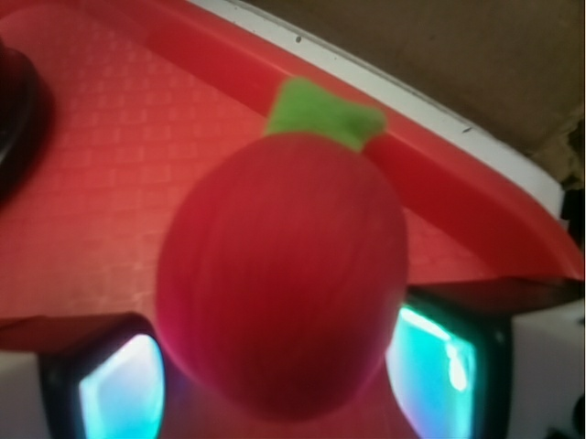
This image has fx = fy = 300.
camera to pixel [550, 143] distance pls
(in centimetres)
Answer:
11.9 centimetres
Please determine how far apart pixel [361, 64] and pixel [462, 120] are. (in centimetres)
Answer:
5.4 centimetres
What is the distance between the camera and pixel [462, 120], in centimetres?
Answer:
13.4 centimetres
Camera-to-pixel [361, 64] range, in centimetres?
Answer:
14.3 centimetres
